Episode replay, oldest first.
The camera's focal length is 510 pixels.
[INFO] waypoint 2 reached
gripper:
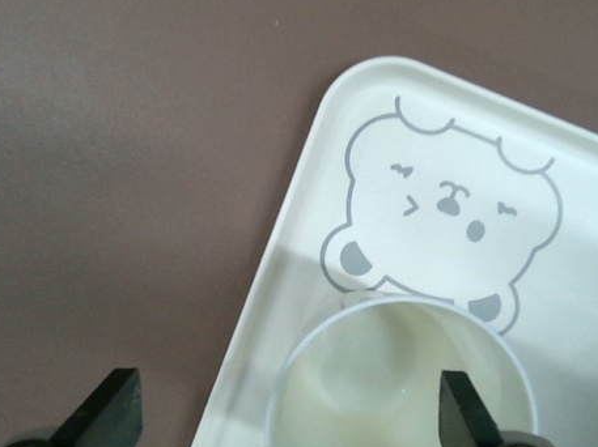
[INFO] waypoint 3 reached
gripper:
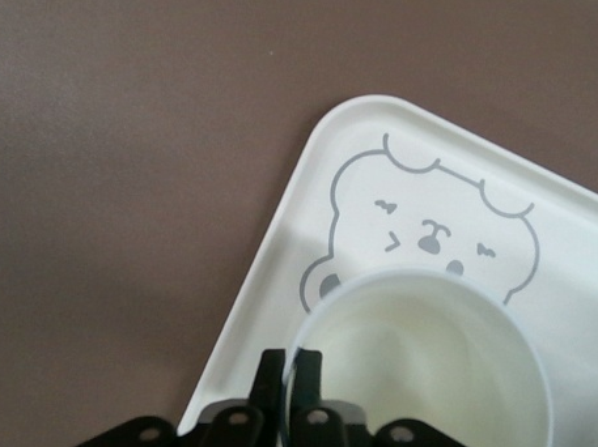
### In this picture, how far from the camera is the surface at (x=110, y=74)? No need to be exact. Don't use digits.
Nine inches

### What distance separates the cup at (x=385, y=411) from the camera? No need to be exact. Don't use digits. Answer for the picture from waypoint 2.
Nine inches

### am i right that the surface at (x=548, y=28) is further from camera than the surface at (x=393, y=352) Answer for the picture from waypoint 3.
Yes

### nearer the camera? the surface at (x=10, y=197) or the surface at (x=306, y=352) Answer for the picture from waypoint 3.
The surface at (x=306, y=352)

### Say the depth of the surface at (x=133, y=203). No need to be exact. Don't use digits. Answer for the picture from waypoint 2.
Nine inches

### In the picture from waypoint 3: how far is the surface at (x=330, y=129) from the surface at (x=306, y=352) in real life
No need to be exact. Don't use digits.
Four inches

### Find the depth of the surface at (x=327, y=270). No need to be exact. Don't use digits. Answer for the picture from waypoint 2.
Nine inches

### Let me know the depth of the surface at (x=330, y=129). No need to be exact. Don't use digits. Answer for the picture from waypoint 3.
Nine inches

